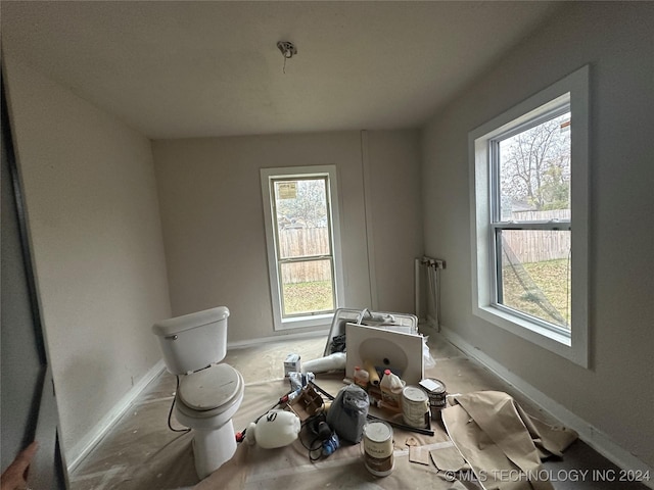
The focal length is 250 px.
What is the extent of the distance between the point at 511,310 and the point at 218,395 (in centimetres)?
203

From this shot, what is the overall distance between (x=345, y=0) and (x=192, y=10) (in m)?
0.69

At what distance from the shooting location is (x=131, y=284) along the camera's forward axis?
6.72 ft

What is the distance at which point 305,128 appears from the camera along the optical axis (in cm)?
254

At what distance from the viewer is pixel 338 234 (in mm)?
2770

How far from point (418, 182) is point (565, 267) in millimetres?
1659

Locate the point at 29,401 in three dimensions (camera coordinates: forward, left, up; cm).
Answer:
(110, 130, -68)

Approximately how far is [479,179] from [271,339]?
8.25 feet

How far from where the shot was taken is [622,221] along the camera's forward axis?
1111mm

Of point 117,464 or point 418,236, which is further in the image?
point 418,236

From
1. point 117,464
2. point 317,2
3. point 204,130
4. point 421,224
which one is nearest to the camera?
point 317,2

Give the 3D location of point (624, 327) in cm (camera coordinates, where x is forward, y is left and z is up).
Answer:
(114, -135, -37)

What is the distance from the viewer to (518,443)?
1255 mm

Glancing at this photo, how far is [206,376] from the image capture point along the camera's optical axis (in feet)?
4.79

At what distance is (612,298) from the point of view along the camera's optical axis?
1177 mm

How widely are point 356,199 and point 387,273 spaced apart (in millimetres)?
910

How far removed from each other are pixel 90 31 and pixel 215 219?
1.62 meters

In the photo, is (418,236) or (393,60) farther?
(418,236)

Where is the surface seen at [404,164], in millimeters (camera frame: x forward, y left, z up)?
(2805, -861, 896)

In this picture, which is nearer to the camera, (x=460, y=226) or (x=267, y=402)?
(x=267, y=402)

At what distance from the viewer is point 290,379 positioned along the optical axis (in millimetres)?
1870

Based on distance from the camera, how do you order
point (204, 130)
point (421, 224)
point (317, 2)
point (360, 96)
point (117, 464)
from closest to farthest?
point (317, 2) < point (117, 464) < point (360, 96) < point (204, 130) < point (421, 224)

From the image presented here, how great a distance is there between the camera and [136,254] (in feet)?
7.06
